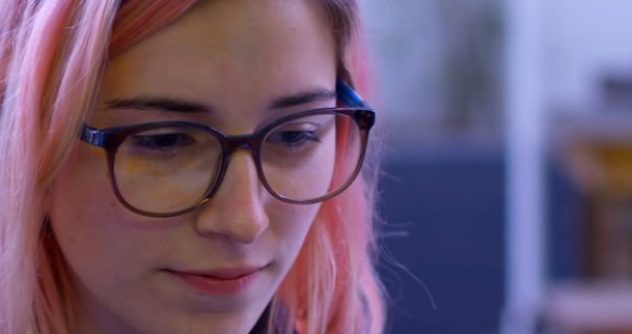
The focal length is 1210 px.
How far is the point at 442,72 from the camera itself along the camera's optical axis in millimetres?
5593

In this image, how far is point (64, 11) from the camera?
37.4 inches

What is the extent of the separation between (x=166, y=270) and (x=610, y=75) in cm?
387

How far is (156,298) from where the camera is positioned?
0.99 meters

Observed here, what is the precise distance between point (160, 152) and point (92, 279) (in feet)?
0.42

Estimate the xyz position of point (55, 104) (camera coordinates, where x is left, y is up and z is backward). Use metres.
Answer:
(0.20, 0.05, -0.94)

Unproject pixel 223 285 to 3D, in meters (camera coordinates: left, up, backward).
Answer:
(0.08, -0.10, -1.00)

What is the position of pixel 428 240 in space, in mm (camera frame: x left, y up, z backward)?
(-461, -301, -5012)

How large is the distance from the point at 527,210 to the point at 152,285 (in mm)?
3195

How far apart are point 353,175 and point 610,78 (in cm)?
366

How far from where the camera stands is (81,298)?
42.9 inches

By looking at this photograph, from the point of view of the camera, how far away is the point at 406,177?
505 cm

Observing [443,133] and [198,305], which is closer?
[198,305]

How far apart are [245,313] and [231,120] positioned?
0.17 metres

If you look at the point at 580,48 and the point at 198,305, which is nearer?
the point at 198,305

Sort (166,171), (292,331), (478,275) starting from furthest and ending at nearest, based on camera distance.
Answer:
(478,275)
(292,331)
(166,171)

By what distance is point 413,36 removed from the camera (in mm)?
5503

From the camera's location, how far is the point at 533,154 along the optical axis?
13.3 feet

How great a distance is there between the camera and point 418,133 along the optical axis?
18.2 ft

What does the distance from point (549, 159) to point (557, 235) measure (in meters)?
0.34

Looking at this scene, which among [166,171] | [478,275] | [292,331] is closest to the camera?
[166,171]

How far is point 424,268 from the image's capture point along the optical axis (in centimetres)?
502

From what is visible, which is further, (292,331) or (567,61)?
(567,61)
